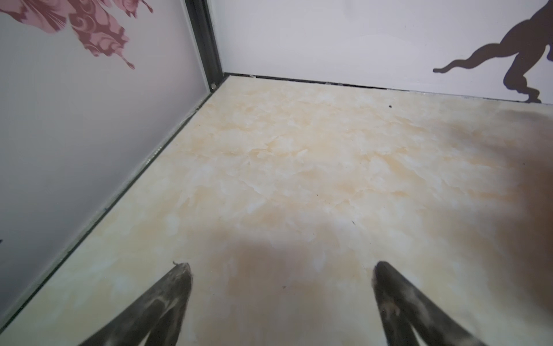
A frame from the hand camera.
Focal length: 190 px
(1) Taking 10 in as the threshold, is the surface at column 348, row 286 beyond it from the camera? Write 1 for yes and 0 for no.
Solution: 0
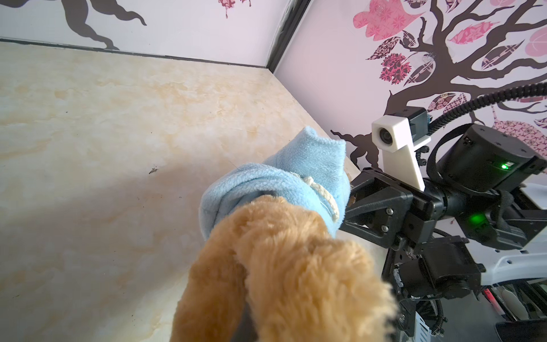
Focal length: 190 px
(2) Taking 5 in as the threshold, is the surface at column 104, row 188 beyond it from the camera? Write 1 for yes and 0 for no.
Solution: 1
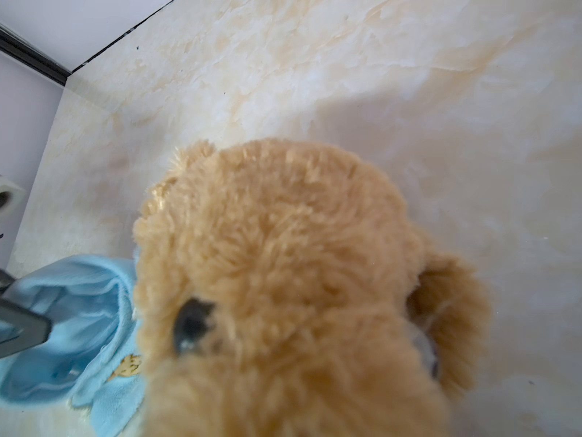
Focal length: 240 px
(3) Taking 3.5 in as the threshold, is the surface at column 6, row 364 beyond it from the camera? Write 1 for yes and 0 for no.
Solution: 1
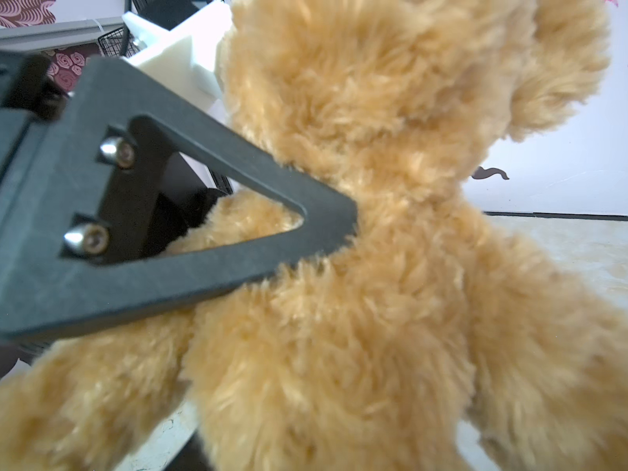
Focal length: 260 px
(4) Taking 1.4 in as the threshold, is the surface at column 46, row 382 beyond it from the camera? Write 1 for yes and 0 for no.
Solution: 1
